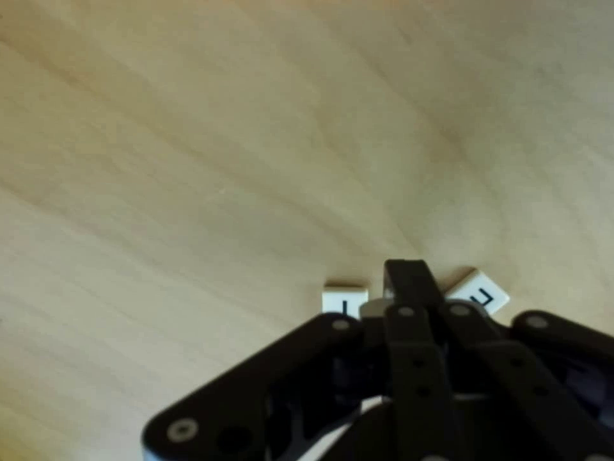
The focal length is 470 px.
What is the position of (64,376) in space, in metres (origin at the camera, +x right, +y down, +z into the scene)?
(-0.117, 0.070, 0.230)

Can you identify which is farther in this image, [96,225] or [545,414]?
[96,225]

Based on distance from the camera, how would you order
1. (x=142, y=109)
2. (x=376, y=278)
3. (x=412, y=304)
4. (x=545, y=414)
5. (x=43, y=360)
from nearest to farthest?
(x=545, y=414) → (x=412, y=304) → (x=142, y=109) → (x=376, y=278) → (x=43, y=360)

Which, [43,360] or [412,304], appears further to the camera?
[43,360]

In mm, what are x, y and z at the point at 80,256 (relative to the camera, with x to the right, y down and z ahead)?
(-92, 11, 196)

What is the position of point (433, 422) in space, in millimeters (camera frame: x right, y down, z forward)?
(21, 32, 78)

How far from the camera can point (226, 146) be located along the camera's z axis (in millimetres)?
167

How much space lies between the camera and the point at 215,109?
162 mm

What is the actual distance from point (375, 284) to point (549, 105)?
0.089 metres

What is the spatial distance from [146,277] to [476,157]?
0.138m

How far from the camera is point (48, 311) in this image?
0.694 ft

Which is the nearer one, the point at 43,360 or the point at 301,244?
the point at 301,244

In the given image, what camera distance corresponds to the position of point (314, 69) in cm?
15.2

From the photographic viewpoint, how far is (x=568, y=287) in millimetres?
180

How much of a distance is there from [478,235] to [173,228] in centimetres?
11.7

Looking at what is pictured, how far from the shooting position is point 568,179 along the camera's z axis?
0.526 ft

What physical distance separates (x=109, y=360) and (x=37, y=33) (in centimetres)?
14.1

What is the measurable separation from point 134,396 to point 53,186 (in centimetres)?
11.0

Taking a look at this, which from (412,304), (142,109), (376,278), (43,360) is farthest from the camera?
(43,360)

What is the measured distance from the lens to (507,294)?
0.183 meters

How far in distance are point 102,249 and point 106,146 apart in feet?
0.146

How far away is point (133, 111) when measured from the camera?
16.5 centimetres

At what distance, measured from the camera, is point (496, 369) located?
0.095 metres
